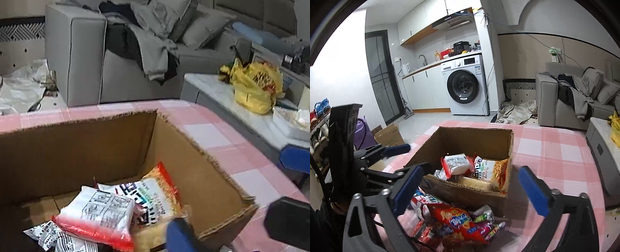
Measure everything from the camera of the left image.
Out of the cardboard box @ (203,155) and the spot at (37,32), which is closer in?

Closer: the cardboard box @ (203,155)

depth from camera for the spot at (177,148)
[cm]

That's 32.6 centimeters.

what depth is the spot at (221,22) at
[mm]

I'd estimate 2437 millimeters.

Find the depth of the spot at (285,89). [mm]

The depth is 1705 millimeters.

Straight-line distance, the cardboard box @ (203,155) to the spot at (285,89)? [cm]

About 171.9 centimeters, straight-line.

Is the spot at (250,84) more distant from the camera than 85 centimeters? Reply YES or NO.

YES

